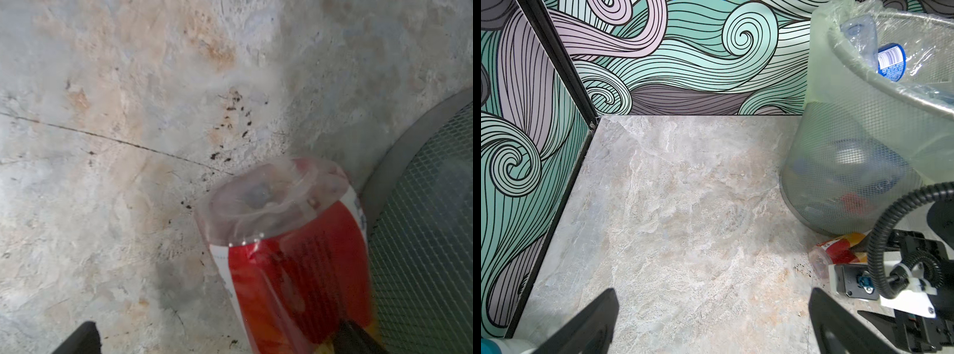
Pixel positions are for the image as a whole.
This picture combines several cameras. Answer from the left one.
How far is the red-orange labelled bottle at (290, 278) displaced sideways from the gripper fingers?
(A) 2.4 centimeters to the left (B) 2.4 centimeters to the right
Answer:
(B) 2.4 centimeters to the right
